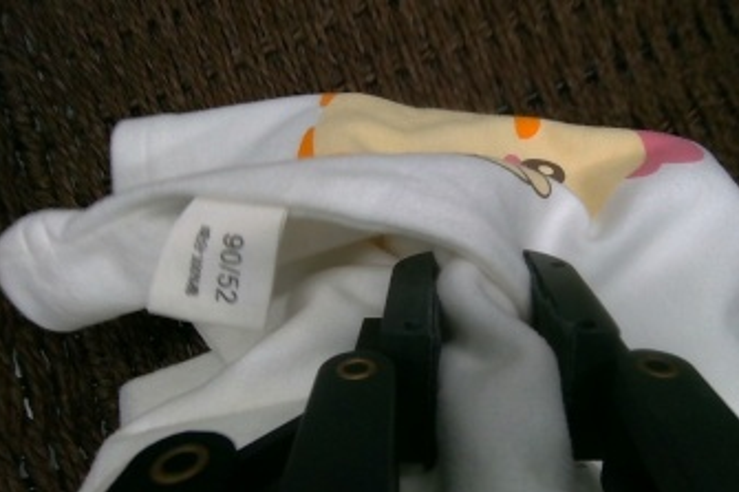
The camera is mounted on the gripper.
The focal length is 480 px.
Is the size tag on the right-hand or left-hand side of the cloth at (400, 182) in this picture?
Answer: left
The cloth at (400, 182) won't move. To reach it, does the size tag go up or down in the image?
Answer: up
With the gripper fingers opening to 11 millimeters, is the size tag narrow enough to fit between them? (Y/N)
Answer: N
